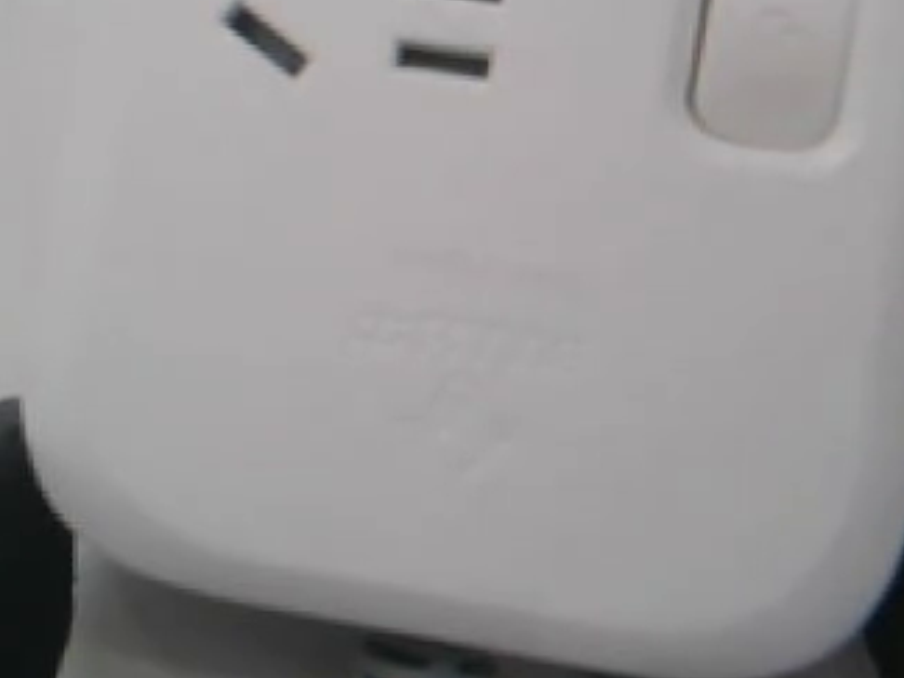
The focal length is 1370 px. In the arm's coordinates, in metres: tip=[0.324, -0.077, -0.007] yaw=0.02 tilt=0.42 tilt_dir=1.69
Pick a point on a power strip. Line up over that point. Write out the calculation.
Power strip: at (495, 277)
Going straight down, the gripper lands at: (480, 549)
Gap right in the image ≈ 0.001 m
Gap up in the image ≈ 0.024 m
Image right, in the arm's axes = (cos(yaw), sin(yaw)) = (cos(0.02), sin(0.02)) = (1.000, 0.020)
Image up, in the arm's axes = (-sin(yaw), cos(yaw)) = (-0.020, 1.000)
Move = gap right × image right + gap up × image up = 0.001 × (1.000, 0.020) + 0.024 × (-0.020, 1.000) = (0.001, 0.024) m
Goal = tip + move = (0.324, -0.077) + (0.001, 0.024) = (0.325, -0.053) m
Length of the move = √(0.001² + 0.024²) = 0.024 m
Lined up to begin with (within 0.02 m)? 0.024 ≥ 0.02, so no
